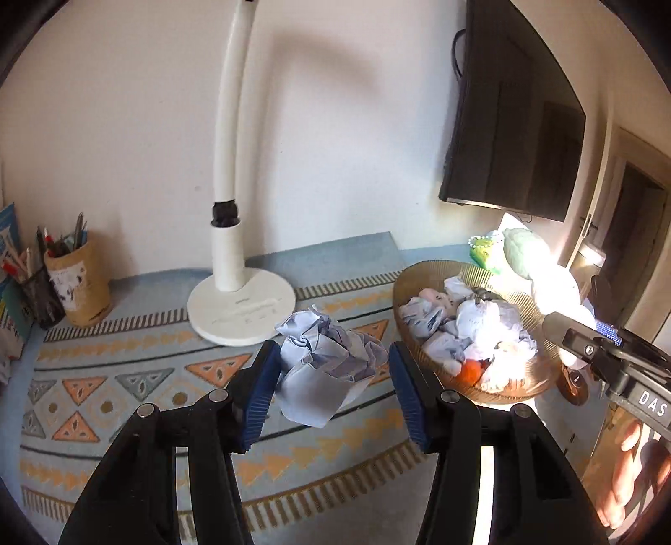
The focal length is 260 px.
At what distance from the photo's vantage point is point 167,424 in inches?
2.42

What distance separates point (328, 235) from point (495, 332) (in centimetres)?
33.5

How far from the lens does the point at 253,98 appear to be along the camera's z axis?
28.7 cm

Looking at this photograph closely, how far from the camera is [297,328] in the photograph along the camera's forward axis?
4.55 inches

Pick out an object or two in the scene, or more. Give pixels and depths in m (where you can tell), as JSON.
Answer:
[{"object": "white desk lamp", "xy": [239, 310], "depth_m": 0.325}, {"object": "crumpled pale blue paper ball", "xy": [325, 364], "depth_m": 0.108}, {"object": "basket", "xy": [424, 272], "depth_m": 0.377}, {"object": "dark monitor", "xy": [511, 117], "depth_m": 0.363}, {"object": "green plush toy", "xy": [520, 252]}]

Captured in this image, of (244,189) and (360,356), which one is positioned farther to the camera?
(244,189)

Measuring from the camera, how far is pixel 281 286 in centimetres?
38.2

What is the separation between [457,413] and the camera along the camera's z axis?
6.4 cm

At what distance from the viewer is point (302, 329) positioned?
11.5 centimetres

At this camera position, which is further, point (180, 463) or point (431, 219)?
point (431, 219)

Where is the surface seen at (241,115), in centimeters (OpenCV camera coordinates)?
(-12.9, -23.4, 29.6)

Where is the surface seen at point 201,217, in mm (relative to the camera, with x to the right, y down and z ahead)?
(-202, -98, 355)

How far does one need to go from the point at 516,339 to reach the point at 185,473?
0.41 m

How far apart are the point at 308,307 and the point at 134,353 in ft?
0.84

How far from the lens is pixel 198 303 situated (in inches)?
12.73

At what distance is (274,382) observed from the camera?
0.331 ft

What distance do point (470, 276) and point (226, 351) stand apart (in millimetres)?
392

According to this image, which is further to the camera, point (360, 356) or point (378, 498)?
point (378, 498)
